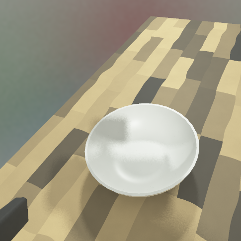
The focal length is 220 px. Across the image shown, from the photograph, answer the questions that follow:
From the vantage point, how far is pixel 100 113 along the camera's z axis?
0.38m

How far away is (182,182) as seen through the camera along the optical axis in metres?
0.27

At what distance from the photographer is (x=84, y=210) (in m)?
0.27

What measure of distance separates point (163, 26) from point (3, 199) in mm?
521

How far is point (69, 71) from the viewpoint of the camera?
1.85 m

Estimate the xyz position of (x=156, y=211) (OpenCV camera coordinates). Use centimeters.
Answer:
(4.2, 10.6, 25.4)

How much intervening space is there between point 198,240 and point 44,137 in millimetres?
265

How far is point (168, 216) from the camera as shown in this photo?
248 mm

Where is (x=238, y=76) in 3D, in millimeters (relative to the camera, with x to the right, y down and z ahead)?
(218, -81, 394)

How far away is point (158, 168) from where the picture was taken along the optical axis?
0.29 m

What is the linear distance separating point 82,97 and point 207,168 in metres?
0.26

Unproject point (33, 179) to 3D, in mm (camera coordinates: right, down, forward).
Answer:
(-119, 81, 313)

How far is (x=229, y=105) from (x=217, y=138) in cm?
7.5

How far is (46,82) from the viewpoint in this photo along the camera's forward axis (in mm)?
1788

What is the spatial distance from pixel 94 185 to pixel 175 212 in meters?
0.11

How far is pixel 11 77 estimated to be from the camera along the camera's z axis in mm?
1920

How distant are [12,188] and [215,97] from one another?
338 mm

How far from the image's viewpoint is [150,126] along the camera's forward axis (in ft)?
1.08
